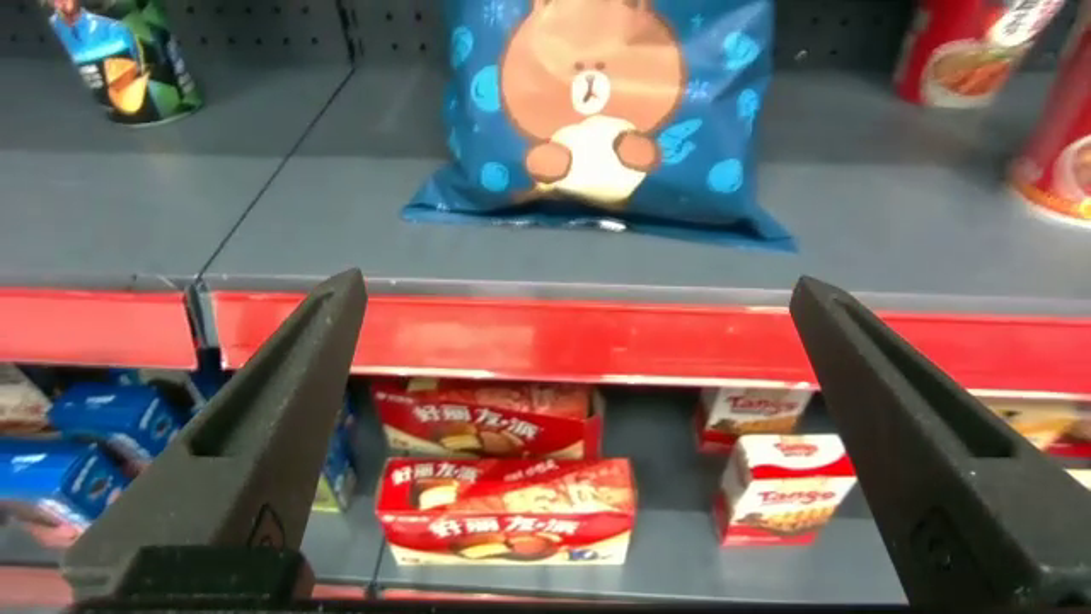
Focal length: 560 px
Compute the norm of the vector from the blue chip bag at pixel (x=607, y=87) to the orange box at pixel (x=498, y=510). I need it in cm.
39.3 cm
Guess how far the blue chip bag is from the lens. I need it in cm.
26.1 cm
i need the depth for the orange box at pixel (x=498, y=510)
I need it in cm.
51.4 cm
